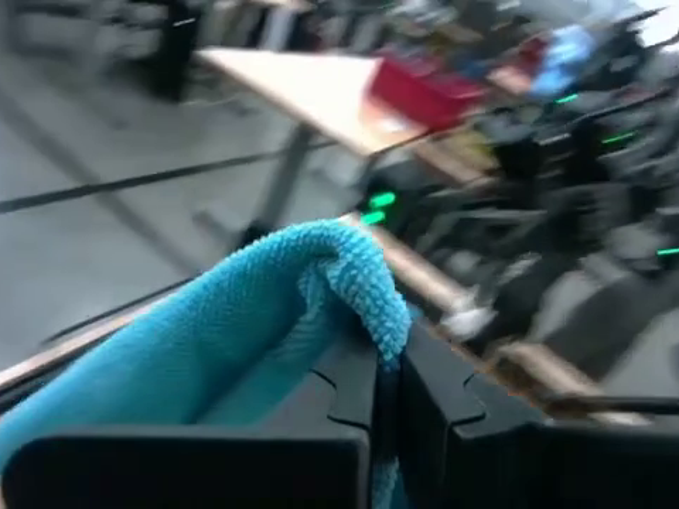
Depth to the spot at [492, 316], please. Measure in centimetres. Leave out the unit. 81.1
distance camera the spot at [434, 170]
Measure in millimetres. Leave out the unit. 1783
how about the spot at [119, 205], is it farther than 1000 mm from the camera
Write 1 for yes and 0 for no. 1
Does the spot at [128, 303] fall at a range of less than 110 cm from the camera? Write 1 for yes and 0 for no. 0
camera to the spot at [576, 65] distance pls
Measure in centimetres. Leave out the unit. 290.9
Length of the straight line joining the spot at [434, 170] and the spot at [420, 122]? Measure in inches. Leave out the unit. 15.8
